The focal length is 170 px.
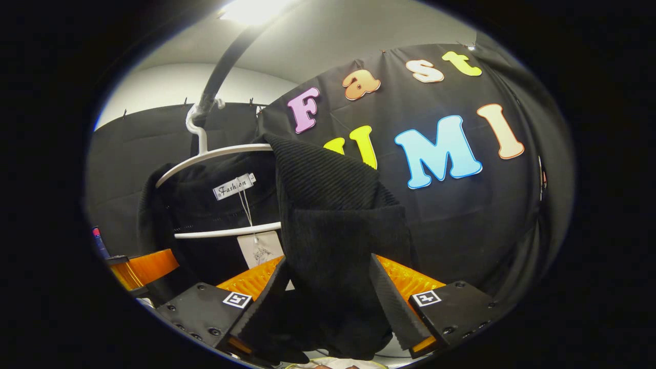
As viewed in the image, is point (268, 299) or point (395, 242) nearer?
point (268, 299)

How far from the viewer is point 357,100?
0.800 meters

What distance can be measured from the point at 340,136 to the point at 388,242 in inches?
32.69

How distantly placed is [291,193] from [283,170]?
0.081 feet

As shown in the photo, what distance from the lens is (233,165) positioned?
0.532 ft

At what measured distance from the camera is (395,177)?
70.4 cm

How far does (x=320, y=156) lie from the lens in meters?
0.154

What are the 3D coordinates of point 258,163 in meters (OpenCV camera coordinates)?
(-0.076, -0.030, 0.161)

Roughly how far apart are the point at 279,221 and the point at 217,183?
0.299 ft

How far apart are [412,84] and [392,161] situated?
1.630 ft

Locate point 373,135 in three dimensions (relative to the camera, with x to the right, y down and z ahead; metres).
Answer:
(0.224, -0.303, 0.760)

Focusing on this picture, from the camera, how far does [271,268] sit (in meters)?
0.115

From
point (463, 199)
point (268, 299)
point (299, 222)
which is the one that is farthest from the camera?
point (463, 199)

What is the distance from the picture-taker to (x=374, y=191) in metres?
0.160

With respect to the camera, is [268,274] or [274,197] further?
[274,197]

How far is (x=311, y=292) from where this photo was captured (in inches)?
5.10

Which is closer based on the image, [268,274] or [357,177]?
[268,274]

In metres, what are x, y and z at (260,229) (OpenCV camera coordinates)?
(-0.072, 0.049, 0.155)

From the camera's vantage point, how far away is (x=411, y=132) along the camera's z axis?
64.2 centimetres

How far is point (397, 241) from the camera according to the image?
14.9cm

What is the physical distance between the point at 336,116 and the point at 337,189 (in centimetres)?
88.7

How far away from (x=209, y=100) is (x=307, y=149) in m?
0.144

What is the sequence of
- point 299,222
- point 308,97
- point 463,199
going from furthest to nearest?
point 308,97 → point 463,199 → point 299,222
